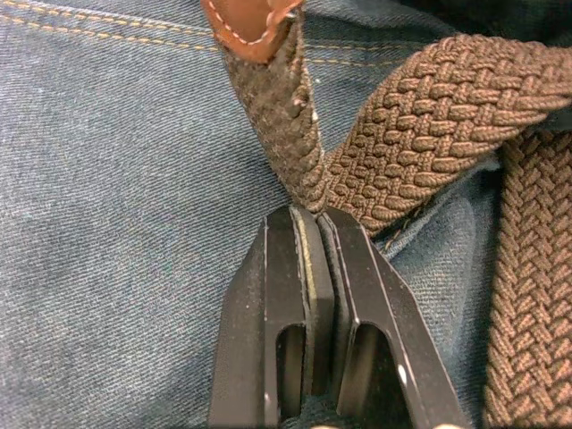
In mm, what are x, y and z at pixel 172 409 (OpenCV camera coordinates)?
(-27, 47, 84)

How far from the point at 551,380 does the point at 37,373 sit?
0.381 feet

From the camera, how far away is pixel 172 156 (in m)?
0.107

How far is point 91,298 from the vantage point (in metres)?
0.089

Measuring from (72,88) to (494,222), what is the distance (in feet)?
0.451

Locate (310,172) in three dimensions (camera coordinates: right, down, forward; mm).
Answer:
(5, -9, 79)

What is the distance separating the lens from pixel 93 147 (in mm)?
107

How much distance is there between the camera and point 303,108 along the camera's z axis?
2.46 inches

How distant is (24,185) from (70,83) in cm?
3.8

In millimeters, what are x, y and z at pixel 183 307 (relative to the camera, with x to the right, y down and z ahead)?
(-27, 24, 92)

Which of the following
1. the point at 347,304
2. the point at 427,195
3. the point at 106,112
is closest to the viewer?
the point at 347,304

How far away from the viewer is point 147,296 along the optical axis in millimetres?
91

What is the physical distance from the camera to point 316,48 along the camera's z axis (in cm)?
12.0

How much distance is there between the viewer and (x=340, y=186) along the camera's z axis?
3.76 inches

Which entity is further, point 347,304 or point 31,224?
point 31,224

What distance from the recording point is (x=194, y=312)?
0.300ft

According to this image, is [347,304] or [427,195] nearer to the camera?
[347,304]

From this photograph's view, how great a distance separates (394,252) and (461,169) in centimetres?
2.6

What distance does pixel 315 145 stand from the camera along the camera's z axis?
74 millimetres

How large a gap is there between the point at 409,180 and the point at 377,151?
11 millimetres

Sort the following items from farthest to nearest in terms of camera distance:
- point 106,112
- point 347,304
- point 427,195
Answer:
point 106,112, point 427,195, point 347,304

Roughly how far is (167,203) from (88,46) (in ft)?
0.209
